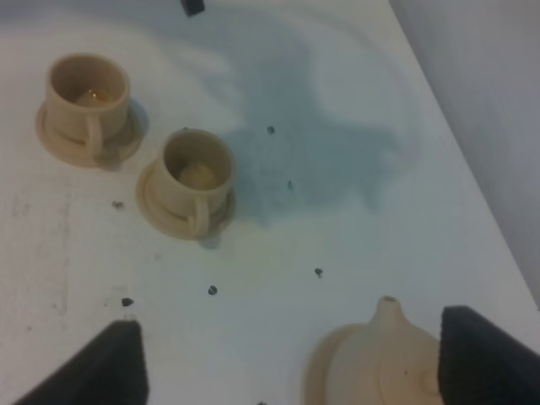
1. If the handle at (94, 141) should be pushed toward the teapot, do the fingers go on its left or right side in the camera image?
left
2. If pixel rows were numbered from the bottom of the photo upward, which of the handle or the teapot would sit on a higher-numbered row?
the handle
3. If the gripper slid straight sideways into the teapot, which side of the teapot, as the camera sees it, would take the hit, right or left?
left
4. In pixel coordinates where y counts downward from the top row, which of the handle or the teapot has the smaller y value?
the handle
